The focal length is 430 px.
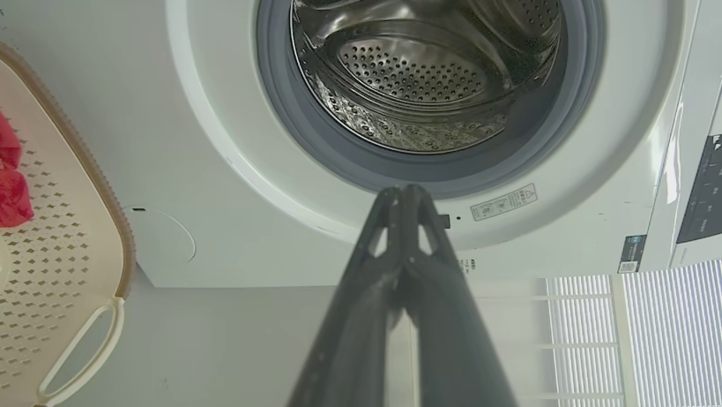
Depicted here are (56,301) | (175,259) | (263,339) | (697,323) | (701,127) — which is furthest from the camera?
(697,323)

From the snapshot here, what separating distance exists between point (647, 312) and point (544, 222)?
146.5 cm

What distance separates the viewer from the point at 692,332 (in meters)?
1.533

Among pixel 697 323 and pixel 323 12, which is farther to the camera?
pixel 697 323

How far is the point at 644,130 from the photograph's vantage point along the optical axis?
16.22 inches

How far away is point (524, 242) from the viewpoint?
53.1 centimetres

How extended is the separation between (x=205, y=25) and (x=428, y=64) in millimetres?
458

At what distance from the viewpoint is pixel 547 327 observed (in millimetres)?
1780

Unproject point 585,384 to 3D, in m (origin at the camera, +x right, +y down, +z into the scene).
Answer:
(0.893, 0.725, 1.680)

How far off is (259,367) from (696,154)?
978mm

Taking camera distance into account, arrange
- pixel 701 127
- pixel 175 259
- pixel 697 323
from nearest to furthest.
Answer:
pixel 701 127 < pixel 175 259 < pixel 697 323

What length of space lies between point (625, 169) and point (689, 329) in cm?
154.9

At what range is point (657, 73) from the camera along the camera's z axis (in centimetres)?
38.2

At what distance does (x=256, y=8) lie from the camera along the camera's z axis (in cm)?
42.7

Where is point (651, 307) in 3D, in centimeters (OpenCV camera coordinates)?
(112.6, 41.1, 159.5)

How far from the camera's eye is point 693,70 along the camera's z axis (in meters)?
0.371

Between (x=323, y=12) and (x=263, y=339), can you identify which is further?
(x=263, y=339)

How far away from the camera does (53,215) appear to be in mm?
501

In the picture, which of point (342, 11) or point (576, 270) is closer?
point (576, 270)

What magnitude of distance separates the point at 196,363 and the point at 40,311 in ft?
1.368

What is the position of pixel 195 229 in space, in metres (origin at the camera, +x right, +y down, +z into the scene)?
(-0.220, 0.034, 0.611)

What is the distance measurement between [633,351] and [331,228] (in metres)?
1.595

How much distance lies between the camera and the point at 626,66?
0.386 metres
